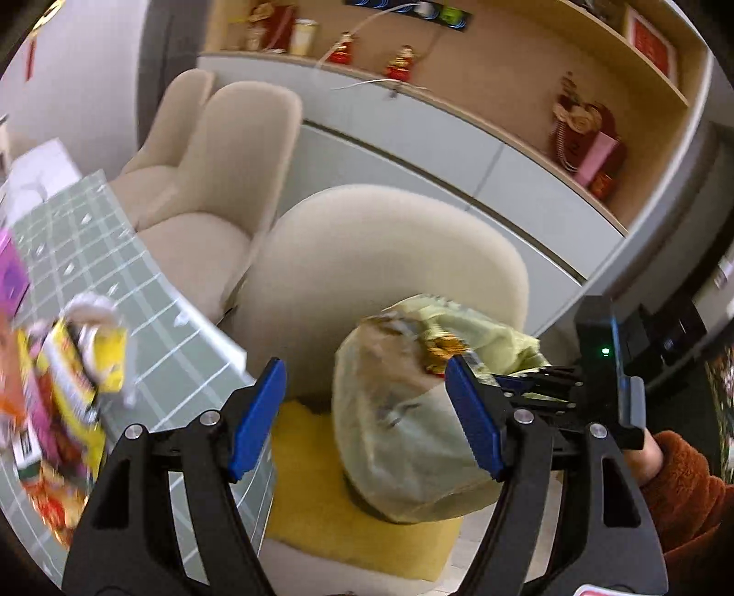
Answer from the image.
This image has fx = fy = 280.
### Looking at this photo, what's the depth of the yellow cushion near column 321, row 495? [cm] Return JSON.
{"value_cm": 33.7}

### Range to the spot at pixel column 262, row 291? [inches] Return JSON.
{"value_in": 11.2}

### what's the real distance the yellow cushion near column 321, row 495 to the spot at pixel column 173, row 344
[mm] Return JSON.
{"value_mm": 303}

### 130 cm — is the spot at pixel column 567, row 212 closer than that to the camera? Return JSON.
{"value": true}

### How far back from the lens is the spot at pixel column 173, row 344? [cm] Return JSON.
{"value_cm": 22.2}

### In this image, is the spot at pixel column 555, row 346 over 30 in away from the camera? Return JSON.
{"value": true}

